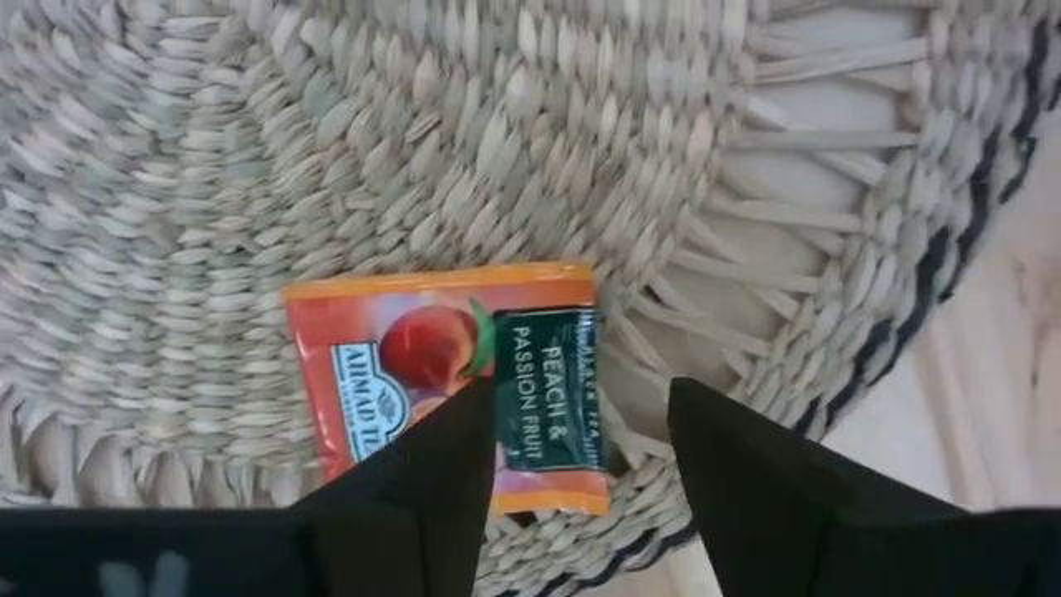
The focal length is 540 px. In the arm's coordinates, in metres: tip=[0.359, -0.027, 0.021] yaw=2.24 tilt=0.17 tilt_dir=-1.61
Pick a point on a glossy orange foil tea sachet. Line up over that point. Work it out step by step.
Glossy orange foil tea sachet: at (403, 334)
Going straight down, the gripper lands at: (586, 370)
Error right in the picture ≈ -0.041 m
Error up in the picture ≈ 0.007 m
Picture right, in the arm's axes = (cos(yaw), sin(yaw)) = (cos(2.24), sin(2.24)) = (-0.620, 0.784)
Picture up, in the arm's axes = (-sin(yaw), cos(yaw)) = (-0.784, -0.620)
Move = error right × picture right + error up × picture up = -0.041 × (-0.620, 0.784) + 0.007 × (-0.784, -0.620) = (0.020, -0.036) m
Target = tip + move = (0.359, -0.027) + (0.020, -0.036) = (0.379, -0.063) m
Length of the move = √(0.020² + (-0.036)²) = 0.041 m
Lined up already (within 0.02 m)? 0.041 ≥ 0.02, so no
